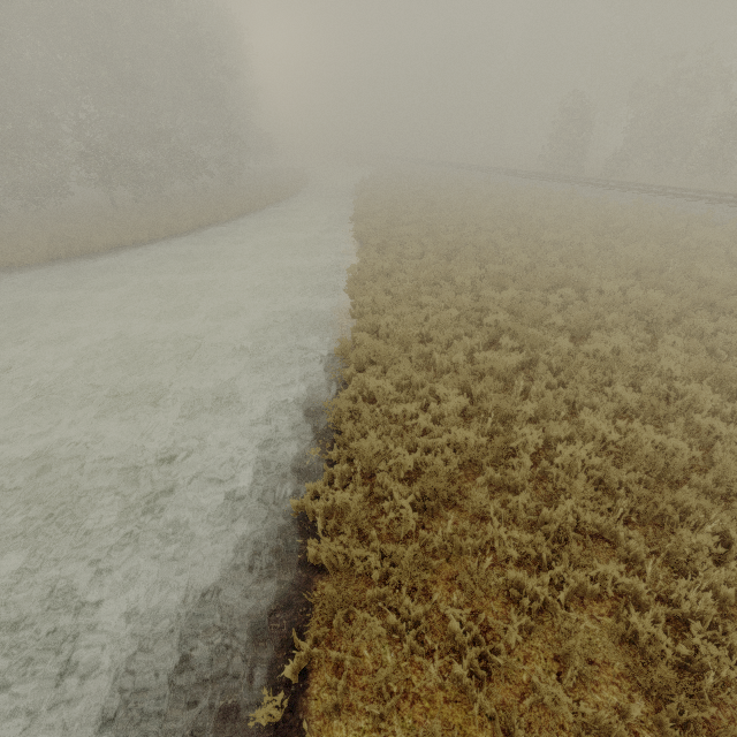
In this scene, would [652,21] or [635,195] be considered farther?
[652,21]

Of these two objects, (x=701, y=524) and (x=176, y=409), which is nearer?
(x=701, y=524)

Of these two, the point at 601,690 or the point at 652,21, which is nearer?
the point at 601,690

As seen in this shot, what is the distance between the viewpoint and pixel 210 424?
25.7ft

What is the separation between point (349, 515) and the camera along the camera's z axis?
5.27 metres

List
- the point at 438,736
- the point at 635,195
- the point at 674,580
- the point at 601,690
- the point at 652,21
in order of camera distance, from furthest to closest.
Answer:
the point at 652,21 > the point at 635,195 > the point at 674,580 > the point at 601,690 > the point at 438,736

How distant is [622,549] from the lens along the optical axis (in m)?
4.55

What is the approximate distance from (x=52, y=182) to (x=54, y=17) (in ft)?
33.4

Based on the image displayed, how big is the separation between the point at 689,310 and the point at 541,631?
917 centimetres

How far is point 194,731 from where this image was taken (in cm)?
365

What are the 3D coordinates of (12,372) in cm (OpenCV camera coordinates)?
(-1004, 11, 1038)

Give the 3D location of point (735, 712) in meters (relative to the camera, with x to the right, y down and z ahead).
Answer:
(3.36, 3.15, 3.38)

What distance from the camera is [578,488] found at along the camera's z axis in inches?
192

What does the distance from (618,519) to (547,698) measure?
2.77 m

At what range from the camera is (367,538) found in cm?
514

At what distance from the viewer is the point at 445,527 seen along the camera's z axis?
16.0ft

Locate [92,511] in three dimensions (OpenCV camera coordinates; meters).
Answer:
(-4.64, 2.41, 6.20)

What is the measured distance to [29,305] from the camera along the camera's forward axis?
47.6 ft

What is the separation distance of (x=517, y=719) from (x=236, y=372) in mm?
8382

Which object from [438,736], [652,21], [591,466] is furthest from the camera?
[652,21]

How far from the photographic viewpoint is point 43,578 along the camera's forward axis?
527cm

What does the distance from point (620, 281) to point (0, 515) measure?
15.7m
